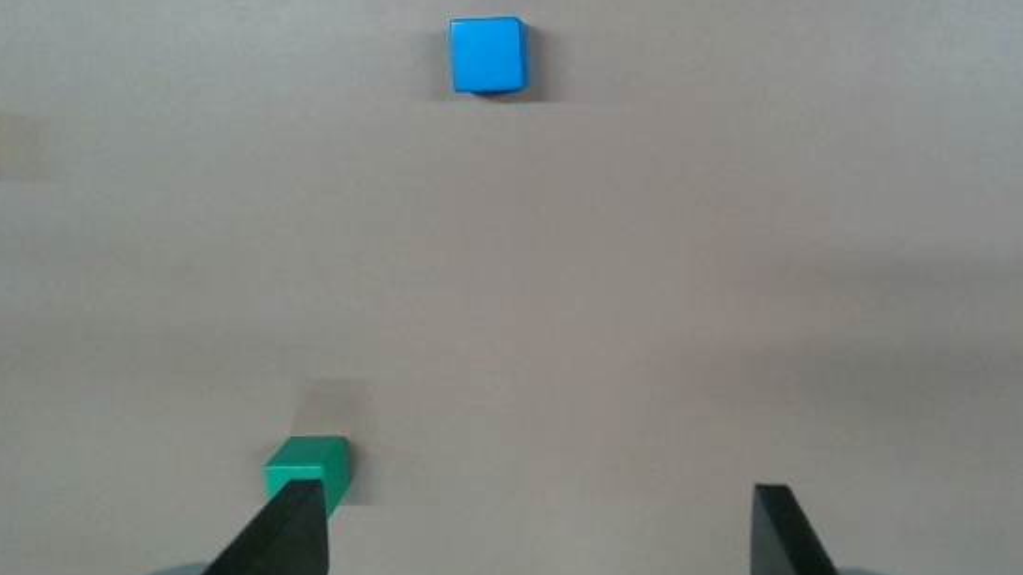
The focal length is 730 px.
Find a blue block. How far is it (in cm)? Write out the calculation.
Pixel: (488, 47)
Opposite edges: (452, 57), (525, 53)
Apparent size = √((525 - 452)² + (57 - 53)²) = 73 px
Real size ≈ 5.1 cm
Distance = focal length × real size / apparent size = 730 × 5.1 / 73 = 51.0 cm
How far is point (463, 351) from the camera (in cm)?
60.2
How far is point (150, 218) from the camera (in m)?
0.582
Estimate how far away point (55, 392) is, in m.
0.614
